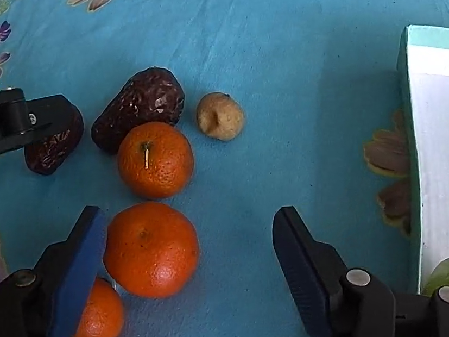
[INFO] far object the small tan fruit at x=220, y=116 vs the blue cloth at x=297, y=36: The blue cloth.
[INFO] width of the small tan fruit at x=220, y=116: 2.5 cm.
